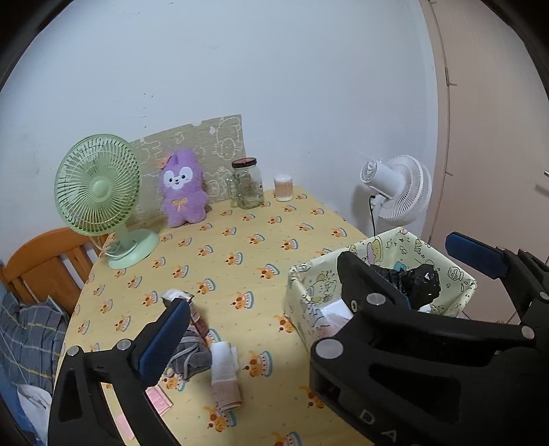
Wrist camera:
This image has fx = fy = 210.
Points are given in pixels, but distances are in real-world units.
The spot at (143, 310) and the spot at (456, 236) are 44.3 cm apart.
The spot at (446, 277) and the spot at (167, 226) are 67.2 cm apart.
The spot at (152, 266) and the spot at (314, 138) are 64.9 cm apart.
